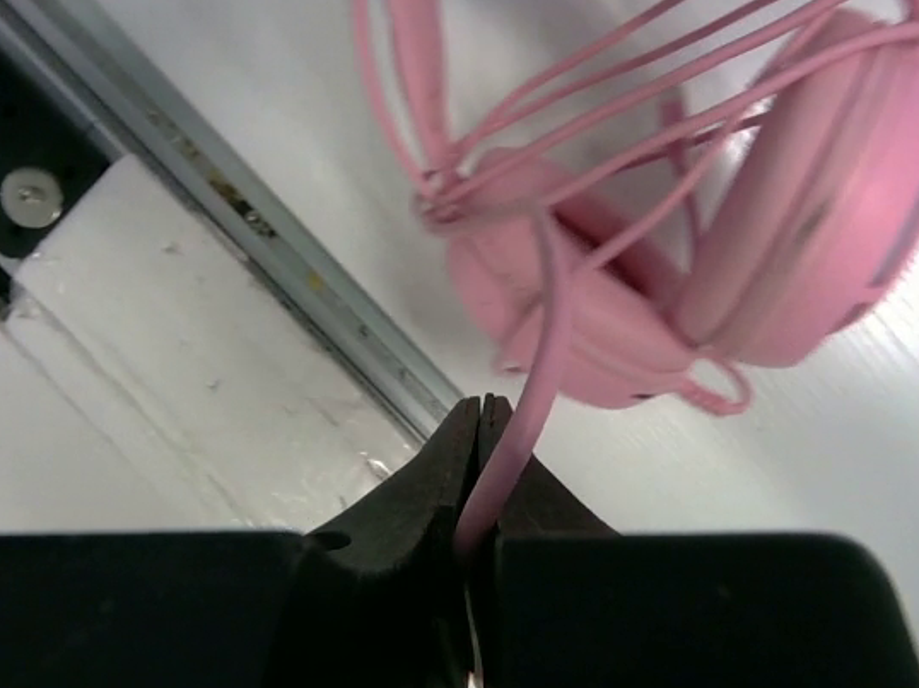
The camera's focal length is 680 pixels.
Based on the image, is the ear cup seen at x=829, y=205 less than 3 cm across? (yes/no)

No.

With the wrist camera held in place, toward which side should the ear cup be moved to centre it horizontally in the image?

Left.

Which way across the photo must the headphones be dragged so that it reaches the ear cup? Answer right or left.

Right.

